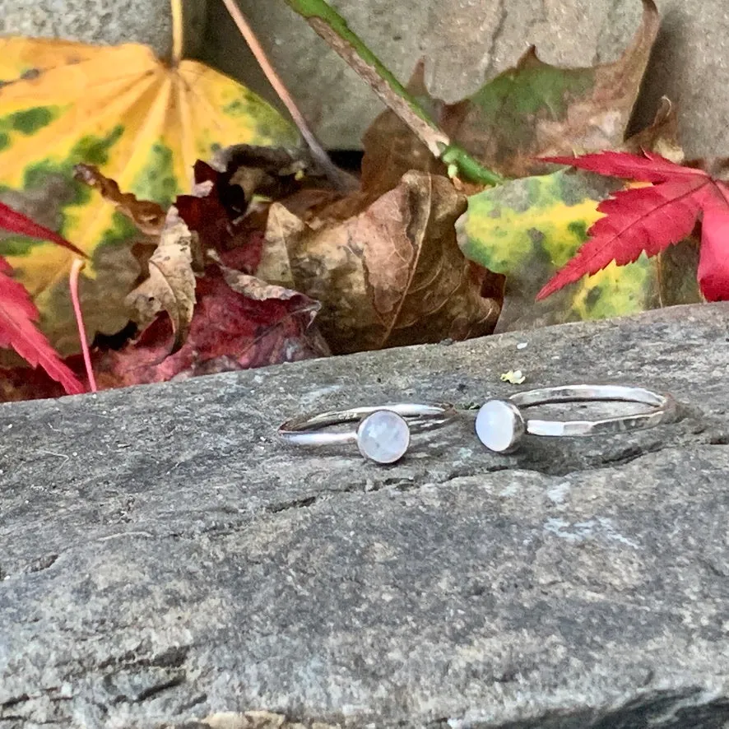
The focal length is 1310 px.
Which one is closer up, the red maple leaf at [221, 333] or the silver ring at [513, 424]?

The silver ring

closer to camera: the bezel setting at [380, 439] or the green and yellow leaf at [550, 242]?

The bezel setting

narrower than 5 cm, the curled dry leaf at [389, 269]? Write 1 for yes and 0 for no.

1

